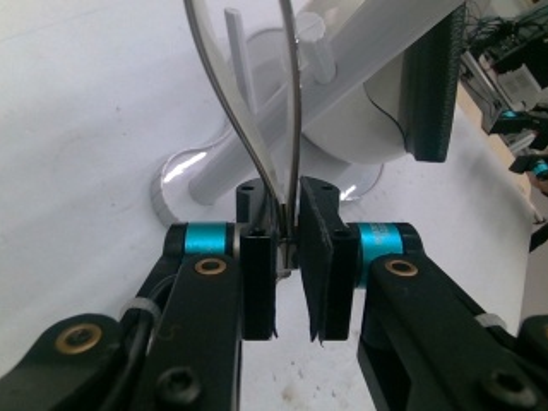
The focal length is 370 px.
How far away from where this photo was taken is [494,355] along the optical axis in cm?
5.5

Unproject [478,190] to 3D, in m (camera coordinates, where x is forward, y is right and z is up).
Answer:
(0.484, 0.258, 0.018)

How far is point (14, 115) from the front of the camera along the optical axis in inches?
7.58

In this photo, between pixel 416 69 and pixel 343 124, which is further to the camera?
pixel 343 124

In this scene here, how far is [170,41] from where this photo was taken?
273mm

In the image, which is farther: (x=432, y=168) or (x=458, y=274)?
(x=432, y=168)

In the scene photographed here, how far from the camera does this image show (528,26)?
7.942ft

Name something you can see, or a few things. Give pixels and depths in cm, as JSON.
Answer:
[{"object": "black square panel", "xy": [428, 84], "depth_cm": 20.1}, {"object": "white stand", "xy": [367, 59], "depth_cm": 12.5}]

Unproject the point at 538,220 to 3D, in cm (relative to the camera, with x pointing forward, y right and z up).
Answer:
(58.5, 40.0, -2.2)

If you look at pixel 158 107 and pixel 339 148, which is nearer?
pixel 158 107

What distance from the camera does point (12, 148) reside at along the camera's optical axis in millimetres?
187

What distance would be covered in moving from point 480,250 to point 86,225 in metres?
0.414

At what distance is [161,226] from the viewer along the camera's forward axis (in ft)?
0.721

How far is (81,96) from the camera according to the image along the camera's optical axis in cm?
21.8

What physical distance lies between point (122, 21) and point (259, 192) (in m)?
0.211

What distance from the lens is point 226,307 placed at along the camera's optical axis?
0.063 meters

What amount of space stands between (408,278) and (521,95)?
2848 mm
